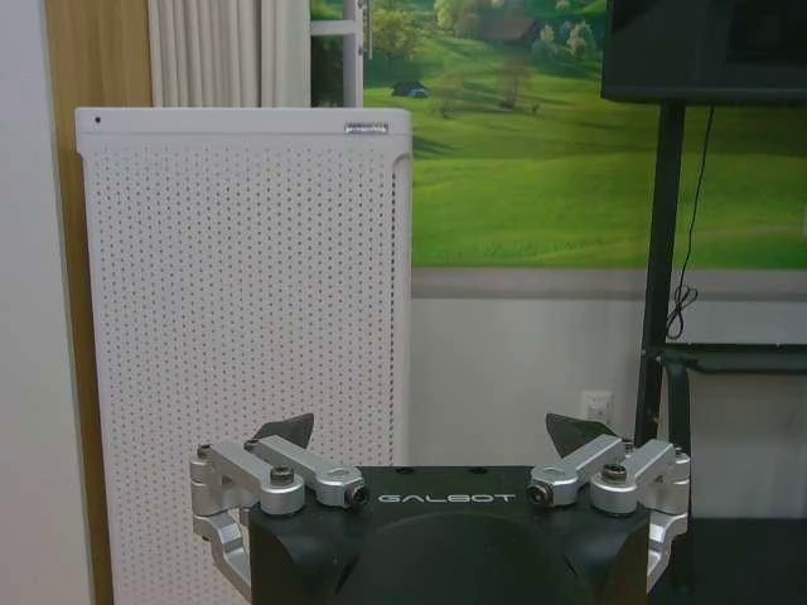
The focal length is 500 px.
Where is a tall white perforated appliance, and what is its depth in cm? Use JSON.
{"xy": [247, 230], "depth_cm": 84.3}
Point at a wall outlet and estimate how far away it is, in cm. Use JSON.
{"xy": [595, 402], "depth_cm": 139.0}
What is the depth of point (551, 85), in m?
1.285
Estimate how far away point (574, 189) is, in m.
1.320
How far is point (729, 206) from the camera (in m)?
1.309
